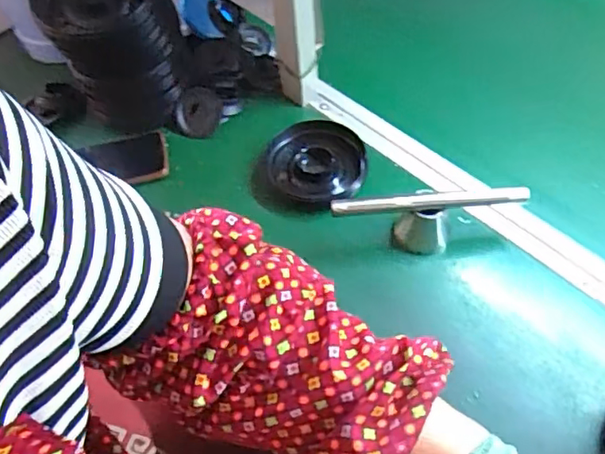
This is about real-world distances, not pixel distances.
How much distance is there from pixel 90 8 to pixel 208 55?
0.560 feet

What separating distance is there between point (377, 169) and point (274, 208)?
0.144 meters

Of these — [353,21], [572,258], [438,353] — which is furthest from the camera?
[353,21]

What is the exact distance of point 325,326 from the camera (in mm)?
350

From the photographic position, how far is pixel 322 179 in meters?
0.685

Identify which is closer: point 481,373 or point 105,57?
point 481,373

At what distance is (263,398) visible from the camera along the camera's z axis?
35.5 centimetres

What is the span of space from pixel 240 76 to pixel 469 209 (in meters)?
0.347

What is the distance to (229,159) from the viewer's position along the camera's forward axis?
2.375 ft

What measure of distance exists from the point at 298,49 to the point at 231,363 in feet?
1.521

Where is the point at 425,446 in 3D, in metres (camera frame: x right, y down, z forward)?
(0.073, 0.130, 0.340)

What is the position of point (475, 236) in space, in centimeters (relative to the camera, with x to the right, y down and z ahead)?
(19.4, 1.0, 64.6)

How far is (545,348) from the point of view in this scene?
1.851 feet

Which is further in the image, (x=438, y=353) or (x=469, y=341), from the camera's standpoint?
(x=469, y=341)

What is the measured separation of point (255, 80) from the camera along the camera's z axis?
2.510 ft

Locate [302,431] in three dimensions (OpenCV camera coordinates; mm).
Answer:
(0, 124, 348)

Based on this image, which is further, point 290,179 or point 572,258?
point 290,179

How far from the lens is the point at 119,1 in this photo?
25.84 inches

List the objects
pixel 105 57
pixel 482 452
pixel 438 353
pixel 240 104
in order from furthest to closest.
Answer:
pixel 240 104
pixel 105 57
pixel 438 353
pixel 482 452

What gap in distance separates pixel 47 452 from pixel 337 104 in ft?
1.899

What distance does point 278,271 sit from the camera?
36.5 centimetres

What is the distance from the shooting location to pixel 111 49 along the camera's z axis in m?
0.678

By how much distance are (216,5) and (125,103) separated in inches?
8.23
